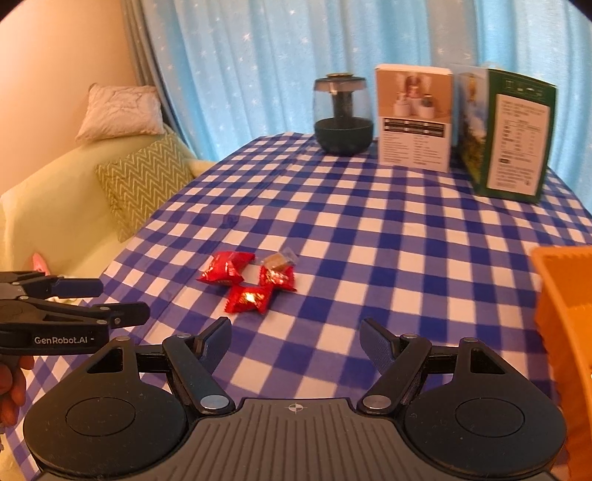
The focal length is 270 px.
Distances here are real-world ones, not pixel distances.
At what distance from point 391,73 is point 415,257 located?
0.316 metres

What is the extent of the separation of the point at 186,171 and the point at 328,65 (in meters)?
0.776

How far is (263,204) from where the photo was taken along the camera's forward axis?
1.351 feet

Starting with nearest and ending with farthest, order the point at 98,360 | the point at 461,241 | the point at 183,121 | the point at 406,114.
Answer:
the point at 98,360 < the point at 461,241 < the point at 406,114 < the point at 183,121

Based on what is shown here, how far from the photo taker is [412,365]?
0.072m

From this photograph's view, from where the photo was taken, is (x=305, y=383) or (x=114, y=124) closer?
(x=305, y=383)

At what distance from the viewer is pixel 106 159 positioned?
97.0cm

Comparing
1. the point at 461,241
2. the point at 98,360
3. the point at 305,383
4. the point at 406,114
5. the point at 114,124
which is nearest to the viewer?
the point at 98,360

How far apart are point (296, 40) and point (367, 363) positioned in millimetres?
901

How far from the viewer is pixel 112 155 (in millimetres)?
987

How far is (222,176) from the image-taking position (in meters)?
0.536

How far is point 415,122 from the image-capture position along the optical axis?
0.403 meters

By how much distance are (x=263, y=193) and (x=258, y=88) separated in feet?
2.208

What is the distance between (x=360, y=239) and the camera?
322mm

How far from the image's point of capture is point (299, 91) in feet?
2.673

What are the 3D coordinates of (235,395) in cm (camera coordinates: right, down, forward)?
(-4.7, 11.3, 20.1)

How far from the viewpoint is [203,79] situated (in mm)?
996

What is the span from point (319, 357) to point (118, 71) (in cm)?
173.9

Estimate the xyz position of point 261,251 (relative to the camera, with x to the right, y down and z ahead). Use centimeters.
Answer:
(-4.1, -0.6, 33.6)

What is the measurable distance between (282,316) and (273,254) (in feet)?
0.269

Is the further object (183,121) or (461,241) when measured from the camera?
(183,121)

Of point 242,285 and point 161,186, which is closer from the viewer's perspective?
point 242,285

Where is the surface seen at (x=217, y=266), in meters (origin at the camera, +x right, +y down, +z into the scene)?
(-0.079, 0.011, 0.278)
